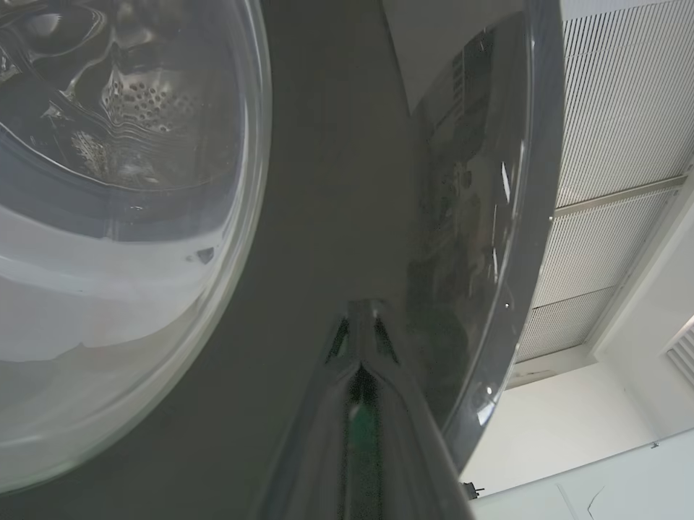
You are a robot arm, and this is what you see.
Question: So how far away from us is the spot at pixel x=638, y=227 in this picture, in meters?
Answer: 2.191

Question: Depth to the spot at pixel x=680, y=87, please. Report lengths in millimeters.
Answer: 1590

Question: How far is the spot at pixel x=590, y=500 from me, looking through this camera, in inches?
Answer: 45.8

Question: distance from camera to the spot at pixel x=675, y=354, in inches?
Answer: 88.1

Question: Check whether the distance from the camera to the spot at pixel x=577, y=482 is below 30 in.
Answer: No

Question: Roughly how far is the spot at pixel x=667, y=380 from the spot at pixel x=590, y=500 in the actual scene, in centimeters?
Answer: 182.2

